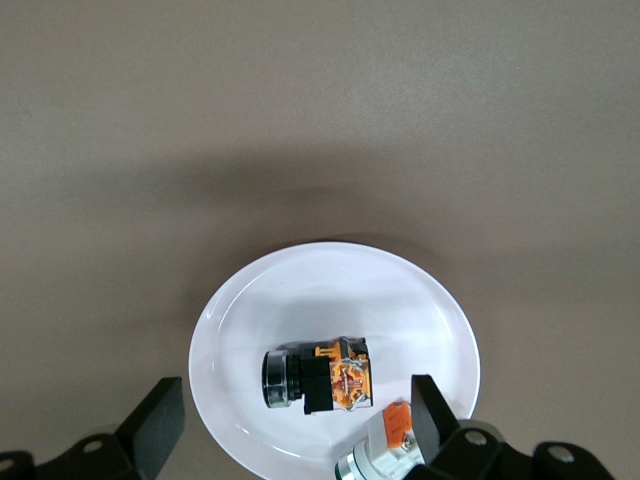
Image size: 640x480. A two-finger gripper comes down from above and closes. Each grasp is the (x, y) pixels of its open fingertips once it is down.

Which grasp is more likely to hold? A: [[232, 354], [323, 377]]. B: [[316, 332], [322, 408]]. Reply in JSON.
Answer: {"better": "B", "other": "finger_hits_object"}

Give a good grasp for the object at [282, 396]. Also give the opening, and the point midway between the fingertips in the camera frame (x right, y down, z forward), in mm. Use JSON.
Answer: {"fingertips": [[253, 353], [383, 360]], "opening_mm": 87, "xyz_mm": [-3, 78, 260]}

